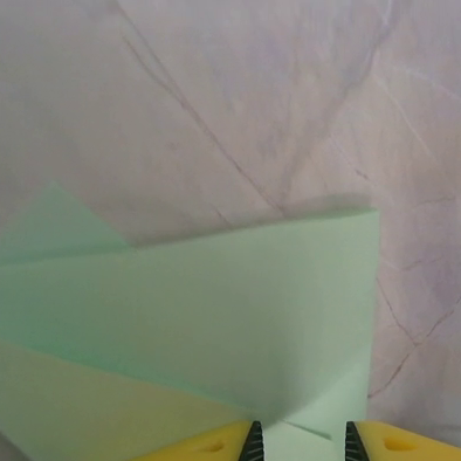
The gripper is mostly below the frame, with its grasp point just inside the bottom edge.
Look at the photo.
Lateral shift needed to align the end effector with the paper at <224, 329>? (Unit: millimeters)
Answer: Left by 15 millimeters
